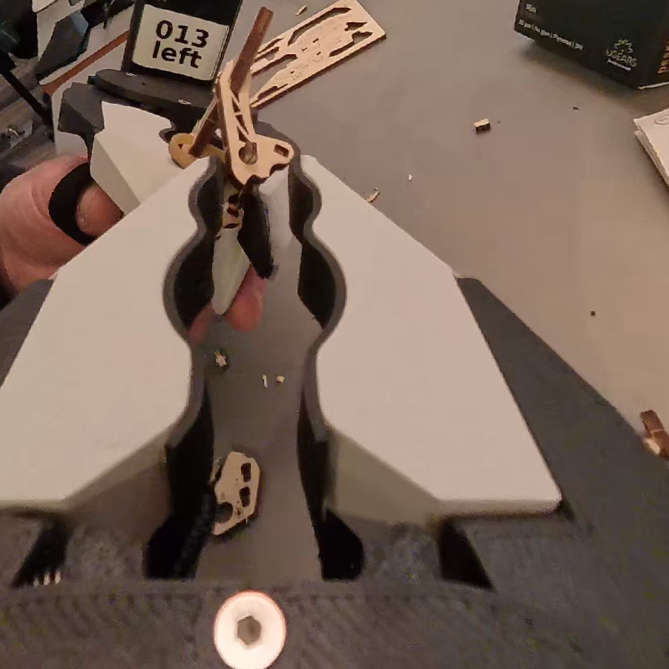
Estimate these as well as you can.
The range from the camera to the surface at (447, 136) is 32 centimeters.
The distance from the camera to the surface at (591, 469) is 8 centimeters.
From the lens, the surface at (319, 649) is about 5 centimeters away.
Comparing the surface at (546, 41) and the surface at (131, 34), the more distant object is the surface at (546, 41).
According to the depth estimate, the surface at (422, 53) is 38 centimeters from the camera.
